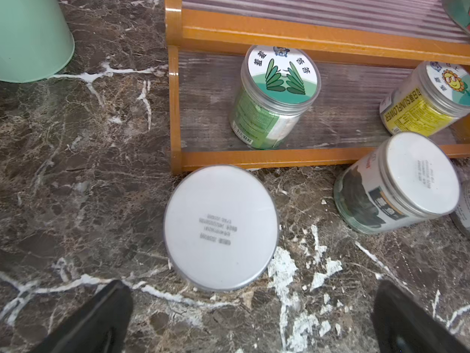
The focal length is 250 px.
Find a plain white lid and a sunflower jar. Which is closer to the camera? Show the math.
Plain white lid: at (222, 191), depth ≈ 19.4 cm
Sunflower jar: at (435, 97), depth ≈ 31.0 cm
Comparison: 19.4 < 31.0
Answer: plain white lid
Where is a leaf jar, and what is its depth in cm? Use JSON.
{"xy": [279, 89], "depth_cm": 24.5}
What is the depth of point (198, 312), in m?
0.239
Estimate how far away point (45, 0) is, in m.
0.259
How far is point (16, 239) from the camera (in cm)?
22.9
